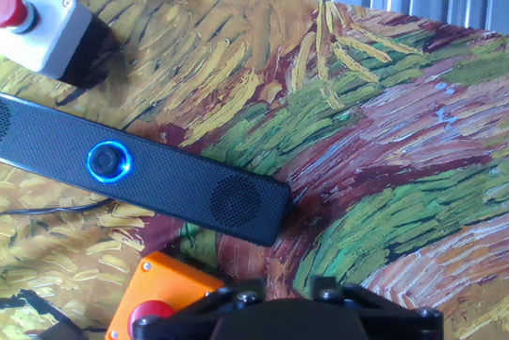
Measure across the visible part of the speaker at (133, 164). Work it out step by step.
Actual size ≈ 5.5 cm
Opposite edges: (122, 200), (142, 139)
Size in the image = √((142 − 122)² + (200 − 139)²) = 64 px
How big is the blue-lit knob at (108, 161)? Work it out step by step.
Actual size ≈ 3.6 cm
Opposite edges: (87, 161), (130, 161)
Size in the image = 130 − 87 = 43 px
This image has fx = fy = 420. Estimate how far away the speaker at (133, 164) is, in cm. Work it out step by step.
Distance from the camera = focal length × actual size ÷ size in the image = 420 × 5.5 ÷ 64 = 36.1 cm
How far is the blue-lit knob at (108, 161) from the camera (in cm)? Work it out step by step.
Distance from the camera = focal length × actual size ÷ size in the image = 420 × 3.6 ÷ 43 = 35.2 cm
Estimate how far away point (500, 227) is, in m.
0.421
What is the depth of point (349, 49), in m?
0.425
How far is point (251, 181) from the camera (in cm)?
37.1
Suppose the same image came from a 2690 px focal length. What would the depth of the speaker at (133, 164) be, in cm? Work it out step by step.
Distance from the camera = focal length × actual size ÷ size in the image = 2690 × 5.5 ÷ 64 = 231.2 cm
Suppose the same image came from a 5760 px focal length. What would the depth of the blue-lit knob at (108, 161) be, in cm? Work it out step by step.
Distance from the camera = focal length × actual size ÷ size in the image = 5760 × 3.6 ÷ 43 = 482.2 cm
